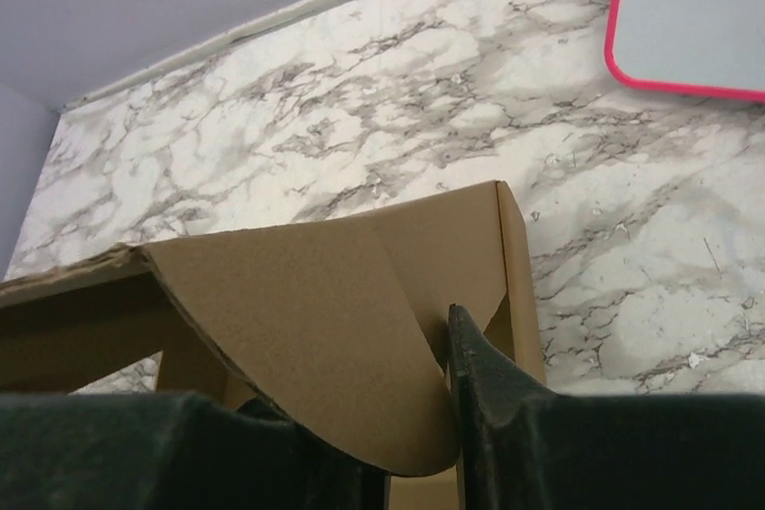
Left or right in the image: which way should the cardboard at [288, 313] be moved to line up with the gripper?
right
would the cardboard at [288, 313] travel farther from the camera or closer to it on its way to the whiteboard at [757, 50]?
farther
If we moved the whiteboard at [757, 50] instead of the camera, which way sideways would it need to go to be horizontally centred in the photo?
left
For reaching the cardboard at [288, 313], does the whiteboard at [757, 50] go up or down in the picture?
down
